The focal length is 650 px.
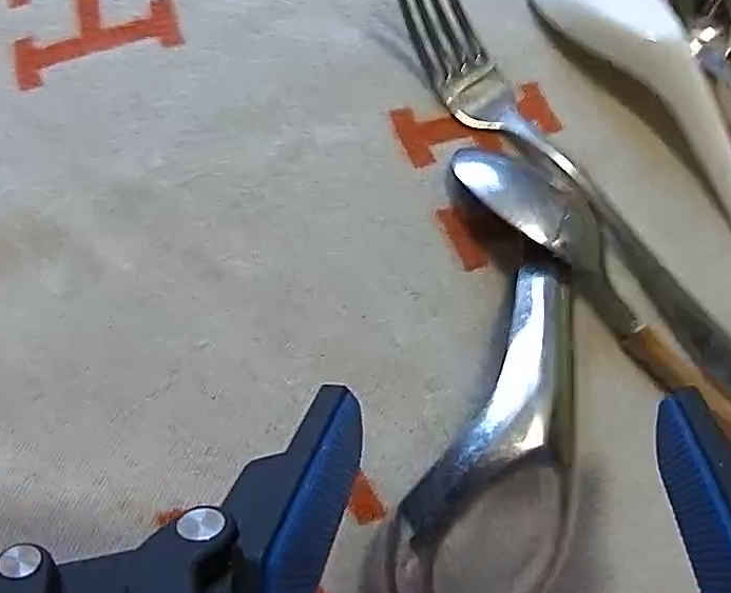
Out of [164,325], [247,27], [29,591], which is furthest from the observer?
[247,27]

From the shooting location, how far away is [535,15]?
17.6 centimetres

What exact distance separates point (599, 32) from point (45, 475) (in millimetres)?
180

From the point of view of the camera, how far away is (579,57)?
6.87 inches

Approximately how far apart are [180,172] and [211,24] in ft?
0.138

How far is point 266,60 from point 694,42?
0.137m

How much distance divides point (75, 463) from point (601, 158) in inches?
6.03

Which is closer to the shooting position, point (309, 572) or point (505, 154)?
point (309, 572)

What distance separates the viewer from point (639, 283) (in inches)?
6.29

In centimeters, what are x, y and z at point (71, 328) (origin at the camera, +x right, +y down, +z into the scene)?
(-6.5, 0.8, 13.3)

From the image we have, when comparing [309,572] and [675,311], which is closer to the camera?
[309,572]

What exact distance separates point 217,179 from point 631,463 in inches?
4.74

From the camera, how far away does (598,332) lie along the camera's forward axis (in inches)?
6.08

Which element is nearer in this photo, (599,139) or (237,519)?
(237,519)

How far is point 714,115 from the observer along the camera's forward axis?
165mm

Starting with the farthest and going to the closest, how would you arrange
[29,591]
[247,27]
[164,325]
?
[247,27] > [164,325] > [29,591]

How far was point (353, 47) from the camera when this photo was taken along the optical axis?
16.1 centimetres

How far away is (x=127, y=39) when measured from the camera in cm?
15.0

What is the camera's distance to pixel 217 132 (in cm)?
14.9

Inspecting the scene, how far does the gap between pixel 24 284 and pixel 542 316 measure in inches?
4.58

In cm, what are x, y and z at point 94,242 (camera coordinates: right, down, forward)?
(-6.2, -1.1, 13.8)

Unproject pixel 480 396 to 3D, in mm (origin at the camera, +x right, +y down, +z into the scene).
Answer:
(26, 23, 145)

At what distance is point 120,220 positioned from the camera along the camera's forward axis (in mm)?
140
